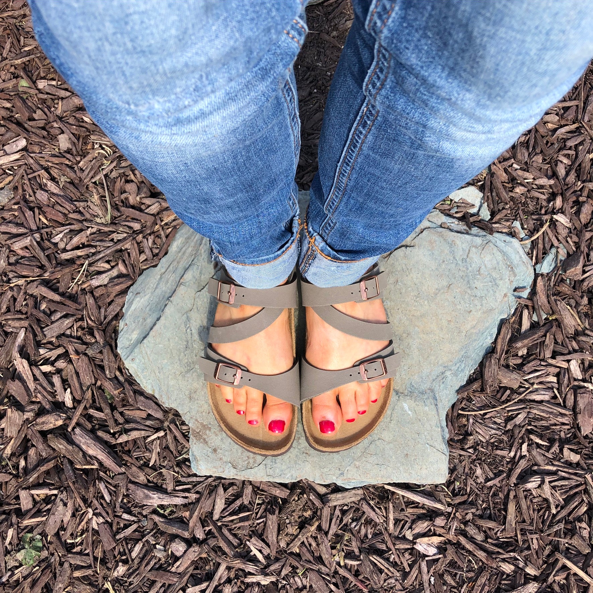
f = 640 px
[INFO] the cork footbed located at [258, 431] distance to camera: 68.9 cm
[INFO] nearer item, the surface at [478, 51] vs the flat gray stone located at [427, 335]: The surface at [478, 51]
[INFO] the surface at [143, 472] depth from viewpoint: 71.8 cm
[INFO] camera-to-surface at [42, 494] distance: 70.5 cm
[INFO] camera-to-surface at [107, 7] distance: 34.9 cm
